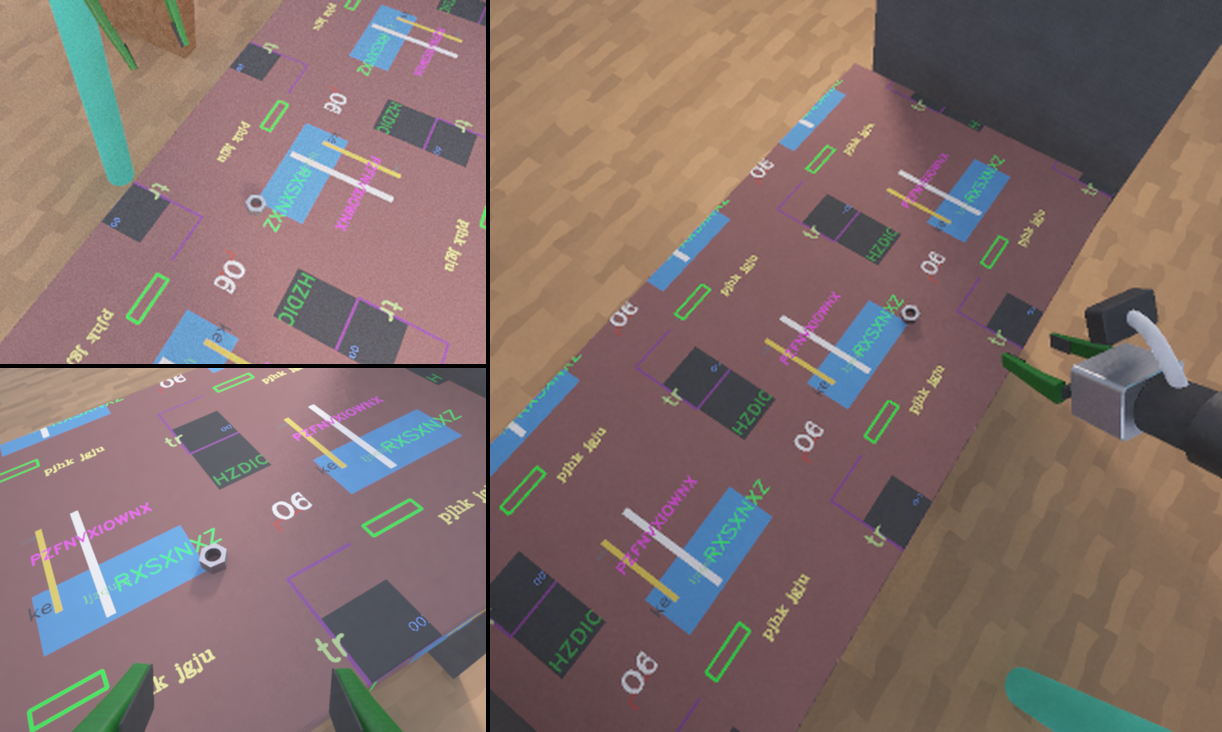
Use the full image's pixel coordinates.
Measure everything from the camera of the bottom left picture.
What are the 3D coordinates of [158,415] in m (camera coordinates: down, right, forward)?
(-0.202, -0.126, 0.535)

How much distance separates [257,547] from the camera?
0.368m

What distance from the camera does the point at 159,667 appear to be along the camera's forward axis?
0.304 metres

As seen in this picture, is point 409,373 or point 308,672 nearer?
point 308,672

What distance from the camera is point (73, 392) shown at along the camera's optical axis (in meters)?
2.240

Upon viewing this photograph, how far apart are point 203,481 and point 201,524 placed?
0.069 meters

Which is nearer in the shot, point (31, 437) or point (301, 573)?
point (301, 573)

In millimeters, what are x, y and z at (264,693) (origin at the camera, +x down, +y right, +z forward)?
(114, 17, 282)

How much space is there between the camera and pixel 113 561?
379 mm

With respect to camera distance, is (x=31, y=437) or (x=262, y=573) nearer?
(x=262, y=573)

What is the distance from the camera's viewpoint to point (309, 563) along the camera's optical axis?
0.349 m

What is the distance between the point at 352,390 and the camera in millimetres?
516

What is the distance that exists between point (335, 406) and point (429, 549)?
0.850 feet

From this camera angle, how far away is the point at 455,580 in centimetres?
32.0

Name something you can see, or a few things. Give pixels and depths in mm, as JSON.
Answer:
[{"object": "nut", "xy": [211, 553], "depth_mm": 364}]

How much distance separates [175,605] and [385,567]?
0.203 m

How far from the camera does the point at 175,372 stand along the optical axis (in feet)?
7.344

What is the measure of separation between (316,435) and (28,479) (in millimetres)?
390
